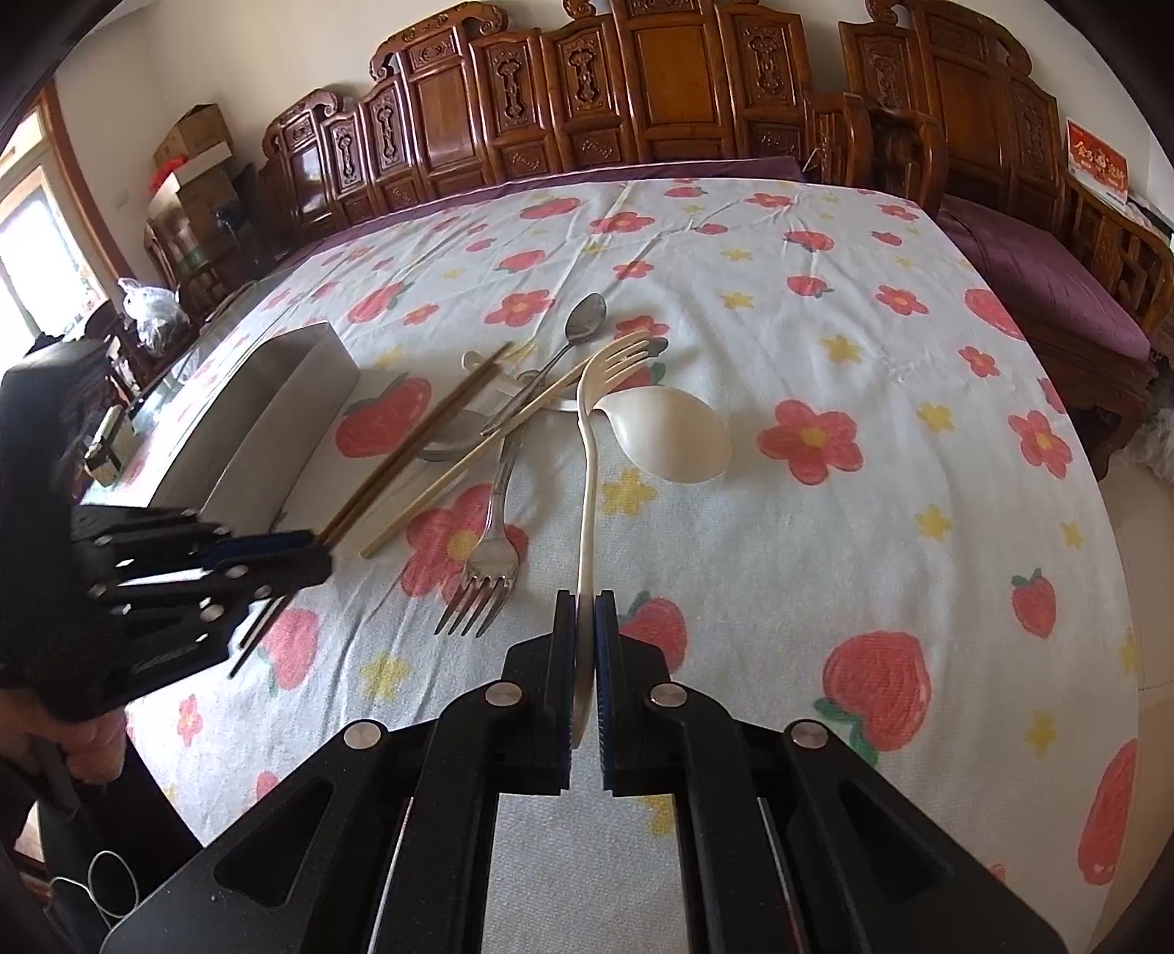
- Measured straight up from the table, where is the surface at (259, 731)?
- 0.0 centimetres
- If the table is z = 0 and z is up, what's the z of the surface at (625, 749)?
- 8.9 centimetres
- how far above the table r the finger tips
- 4.7 centimetres
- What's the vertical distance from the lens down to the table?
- 17.0 centimetres
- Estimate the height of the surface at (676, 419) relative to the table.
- 2.3 centimetres
